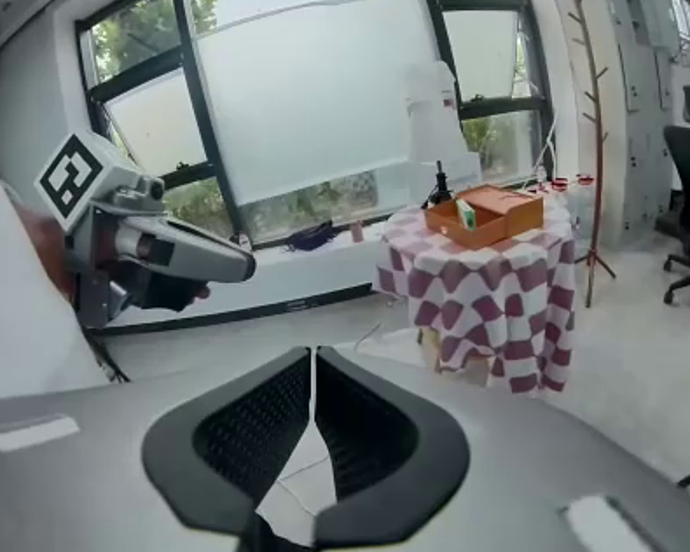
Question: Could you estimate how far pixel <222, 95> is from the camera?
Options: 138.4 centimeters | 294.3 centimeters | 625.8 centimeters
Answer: 138.4 centimeters

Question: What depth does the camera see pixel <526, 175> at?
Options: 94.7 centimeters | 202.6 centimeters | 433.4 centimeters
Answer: 202.6 centimeters

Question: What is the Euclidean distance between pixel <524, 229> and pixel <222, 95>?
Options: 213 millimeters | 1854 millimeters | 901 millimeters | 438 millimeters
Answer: 1854 millimeters

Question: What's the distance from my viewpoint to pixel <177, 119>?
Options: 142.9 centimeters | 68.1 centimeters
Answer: 142.9 centimeters

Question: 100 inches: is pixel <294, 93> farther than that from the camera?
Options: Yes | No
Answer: No

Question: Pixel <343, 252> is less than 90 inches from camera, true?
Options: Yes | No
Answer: Yes

